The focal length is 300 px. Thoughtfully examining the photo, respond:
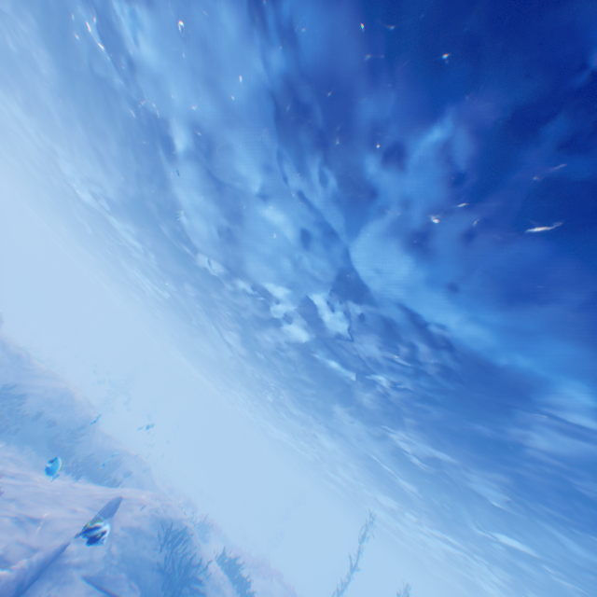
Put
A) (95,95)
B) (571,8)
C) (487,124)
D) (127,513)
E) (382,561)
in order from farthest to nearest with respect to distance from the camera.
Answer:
(382,561) → (95,95) → (127,513) → (487,124) → (571,8)

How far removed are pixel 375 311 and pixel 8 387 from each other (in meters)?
17.5

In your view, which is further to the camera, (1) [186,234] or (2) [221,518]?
(2) [221,518]

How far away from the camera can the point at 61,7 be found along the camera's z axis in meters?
10.8

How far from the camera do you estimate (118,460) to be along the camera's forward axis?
1866cm

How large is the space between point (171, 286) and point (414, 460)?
22.9 meters

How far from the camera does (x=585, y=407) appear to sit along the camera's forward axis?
793 cm

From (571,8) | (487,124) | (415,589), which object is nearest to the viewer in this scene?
(571,8)

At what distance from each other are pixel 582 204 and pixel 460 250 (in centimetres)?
231

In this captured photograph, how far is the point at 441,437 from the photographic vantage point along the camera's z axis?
13773mm

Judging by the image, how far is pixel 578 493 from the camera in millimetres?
10367

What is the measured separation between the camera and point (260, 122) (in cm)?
851

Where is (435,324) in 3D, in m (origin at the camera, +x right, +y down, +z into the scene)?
(4.29, 0.81, 9.38)

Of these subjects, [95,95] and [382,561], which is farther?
[382,561]

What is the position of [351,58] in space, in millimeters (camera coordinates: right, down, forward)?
(1065, -4853, 6031)

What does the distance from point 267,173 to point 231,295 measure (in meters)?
10.3

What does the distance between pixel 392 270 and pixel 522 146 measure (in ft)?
14.2

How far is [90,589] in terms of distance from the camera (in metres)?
8.46

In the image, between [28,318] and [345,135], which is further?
[28,318]

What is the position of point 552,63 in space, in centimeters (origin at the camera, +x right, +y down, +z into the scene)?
(377, -348, 443)

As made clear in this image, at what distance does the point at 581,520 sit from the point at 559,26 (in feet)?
51.8

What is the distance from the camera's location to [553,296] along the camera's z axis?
6.58m

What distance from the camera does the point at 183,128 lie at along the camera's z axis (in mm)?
10875
